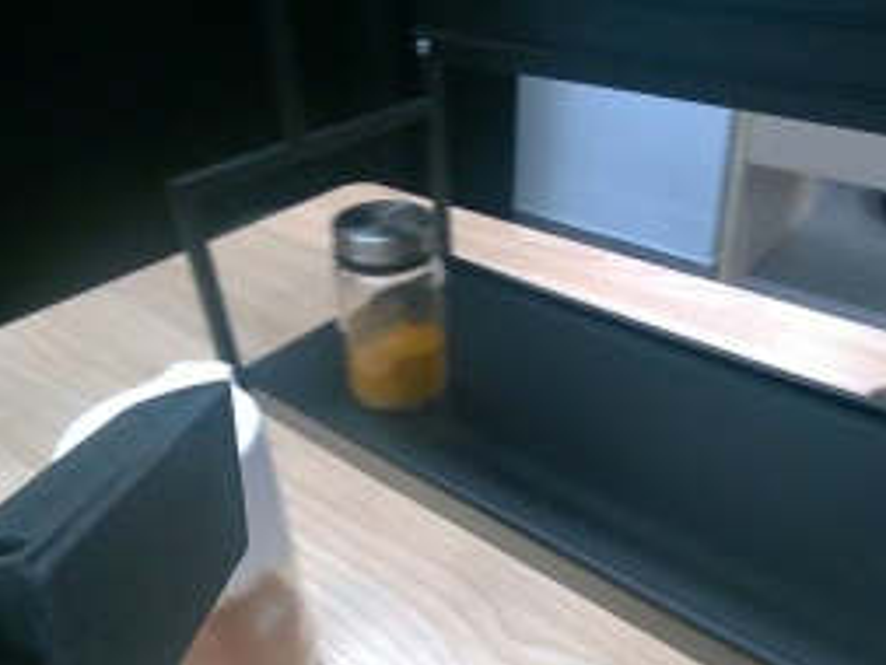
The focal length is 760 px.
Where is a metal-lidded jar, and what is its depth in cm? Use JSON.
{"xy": [386, 264], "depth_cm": 39.0}
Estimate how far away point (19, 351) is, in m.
0.557
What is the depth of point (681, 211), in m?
1.751
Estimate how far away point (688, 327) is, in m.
0.558
